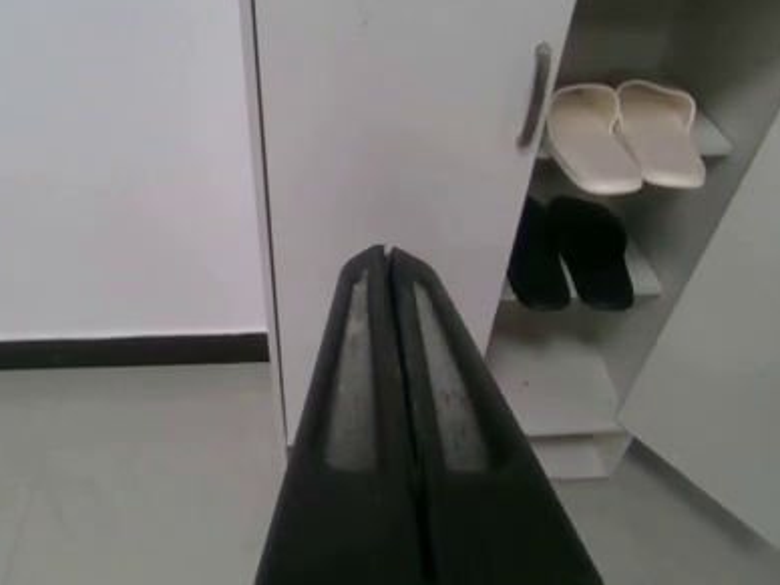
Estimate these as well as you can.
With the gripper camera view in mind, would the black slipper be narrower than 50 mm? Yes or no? No.
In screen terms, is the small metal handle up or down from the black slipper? Up.
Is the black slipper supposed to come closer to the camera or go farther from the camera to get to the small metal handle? Closer.
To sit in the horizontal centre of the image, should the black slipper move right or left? Left.
